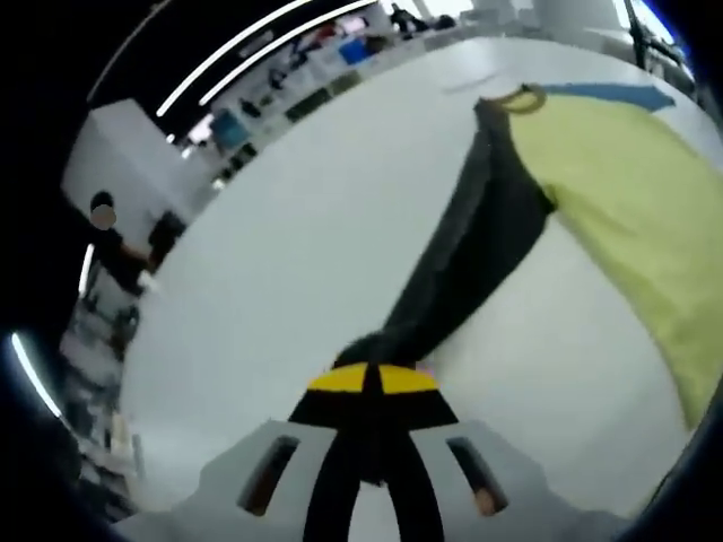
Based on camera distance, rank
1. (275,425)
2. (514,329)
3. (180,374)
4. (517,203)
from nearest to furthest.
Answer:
(275,425) → (514,329) → (517,203) → (180,374)

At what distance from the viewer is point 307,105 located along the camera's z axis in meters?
2.53

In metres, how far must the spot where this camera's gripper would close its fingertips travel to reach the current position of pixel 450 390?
0.06

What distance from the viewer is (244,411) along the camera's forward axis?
7.64 inches

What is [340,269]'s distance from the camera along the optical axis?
0.24 meters

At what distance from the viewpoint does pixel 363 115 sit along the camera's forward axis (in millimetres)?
485

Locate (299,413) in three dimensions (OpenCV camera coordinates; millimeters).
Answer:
(-25, 52, 70)

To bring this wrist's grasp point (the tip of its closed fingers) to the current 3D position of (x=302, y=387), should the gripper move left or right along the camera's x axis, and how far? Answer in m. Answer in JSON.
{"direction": "left", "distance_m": 0.057}

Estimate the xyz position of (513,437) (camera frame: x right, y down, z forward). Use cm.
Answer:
(8.5, 10.3, 9.6)

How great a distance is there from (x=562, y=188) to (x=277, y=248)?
0.34 m

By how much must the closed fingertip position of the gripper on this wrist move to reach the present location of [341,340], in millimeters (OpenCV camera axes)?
(-21, 13, 68)

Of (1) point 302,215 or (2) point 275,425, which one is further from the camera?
(1) point 302,215

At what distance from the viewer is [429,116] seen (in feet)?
1.12

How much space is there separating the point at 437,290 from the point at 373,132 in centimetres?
35.2

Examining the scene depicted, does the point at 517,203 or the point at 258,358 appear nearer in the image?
the point at 517,203

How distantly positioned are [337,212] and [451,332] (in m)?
0.21

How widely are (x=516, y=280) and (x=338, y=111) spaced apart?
70.4cm

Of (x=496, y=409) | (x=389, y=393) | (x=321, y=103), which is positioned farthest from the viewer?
(x=321, y=103)

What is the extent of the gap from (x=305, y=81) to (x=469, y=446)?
2433 millimetres

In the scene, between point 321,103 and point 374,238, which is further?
point 321,103

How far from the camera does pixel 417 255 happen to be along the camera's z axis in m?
0.20

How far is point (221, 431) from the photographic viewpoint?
189 mm

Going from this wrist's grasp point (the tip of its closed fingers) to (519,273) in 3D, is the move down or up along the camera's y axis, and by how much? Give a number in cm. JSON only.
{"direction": "up", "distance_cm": 4.3}

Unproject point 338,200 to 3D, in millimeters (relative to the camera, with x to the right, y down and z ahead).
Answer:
(-43, -85, 313)

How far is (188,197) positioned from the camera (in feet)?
6.60

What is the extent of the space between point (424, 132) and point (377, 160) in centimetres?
8.6

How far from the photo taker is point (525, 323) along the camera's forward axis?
13.1cm
